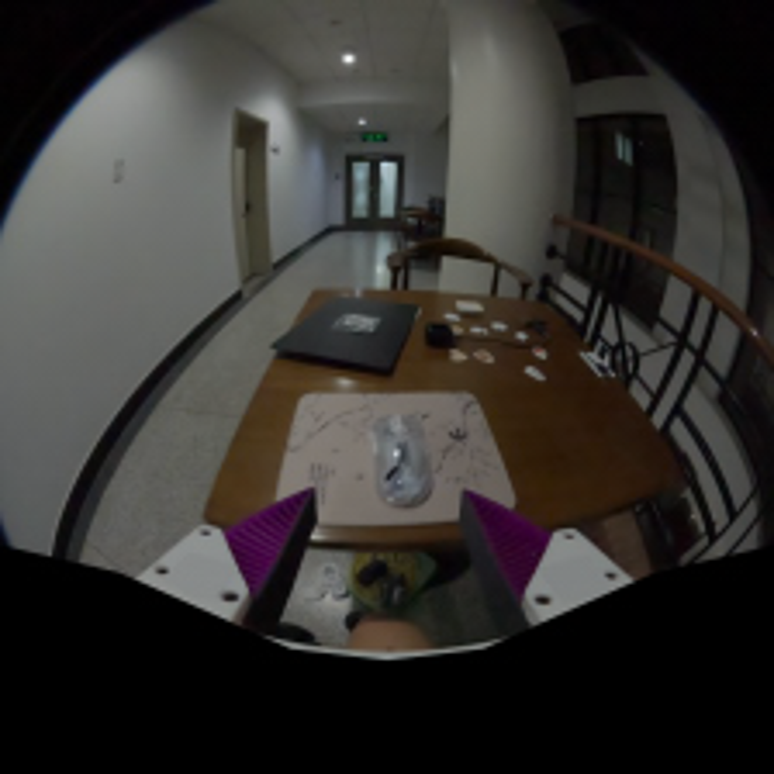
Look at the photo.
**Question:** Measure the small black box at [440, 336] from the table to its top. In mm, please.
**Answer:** about 28 millimeters

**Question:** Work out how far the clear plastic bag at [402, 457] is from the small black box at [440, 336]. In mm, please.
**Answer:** about 309 millimeters

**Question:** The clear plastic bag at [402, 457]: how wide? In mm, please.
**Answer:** about 57 millimeters

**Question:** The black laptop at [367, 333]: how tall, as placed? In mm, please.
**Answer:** about 16 millimeters

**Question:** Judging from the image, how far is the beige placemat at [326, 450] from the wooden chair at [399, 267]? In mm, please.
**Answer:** about 949 millimeters

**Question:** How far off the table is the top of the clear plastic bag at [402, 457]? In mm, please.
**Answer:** about 31 millimeters

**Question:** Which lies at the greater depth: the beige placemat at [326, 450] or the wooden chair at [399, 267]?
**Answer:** the wooden chair

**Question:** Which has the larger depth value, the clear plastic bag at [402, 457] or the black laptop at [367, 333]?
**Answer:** the black laptop

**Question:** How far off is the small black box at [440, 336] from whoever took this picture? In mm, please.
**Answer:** about 566 millimeters

